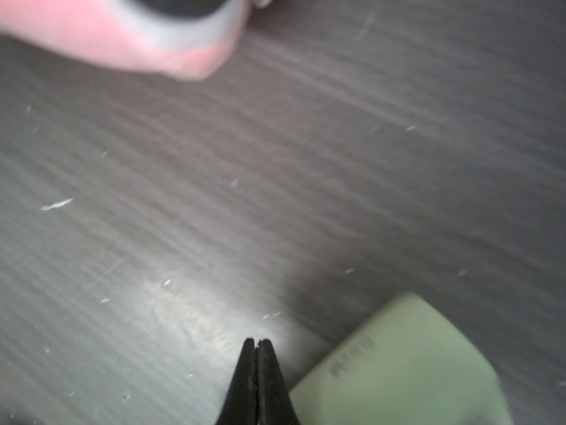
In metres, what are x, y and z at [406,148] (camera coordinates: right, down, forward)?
(0.051, -0.025, 0.104)

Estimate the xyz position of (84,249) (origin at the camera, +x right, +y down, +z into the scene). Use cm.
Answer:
(-11.6, 2.0, 12.8)

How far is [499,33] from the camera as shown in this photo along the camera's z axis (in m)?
0.099

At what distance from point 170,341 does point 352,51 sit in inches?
6.26

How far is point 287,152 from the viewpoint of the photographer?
0.110 meters

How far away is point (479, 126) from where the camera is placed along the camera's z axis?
0.331ft

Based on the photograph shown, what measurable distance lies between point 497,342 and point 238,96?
0.147m

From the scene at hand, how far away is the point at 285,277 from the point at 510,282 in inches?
3.53

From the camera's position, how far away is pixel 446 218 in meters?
0.104

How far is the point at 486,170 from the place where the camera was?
0.332 ft

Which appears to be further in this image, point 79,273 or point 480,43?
point 79,273

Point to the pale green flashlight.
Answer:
[394, 367]

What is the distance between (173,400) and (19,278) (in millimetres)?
122

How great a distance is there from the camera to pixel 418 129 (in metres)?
0.104

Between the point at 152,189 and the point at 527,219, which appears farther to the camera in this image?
the point at 152,189

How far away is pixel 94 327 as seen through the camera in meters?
0.130

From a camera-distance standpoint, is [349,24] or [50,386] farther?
[50,386]

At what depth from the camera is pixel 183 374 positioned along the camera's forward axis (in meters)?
0.123
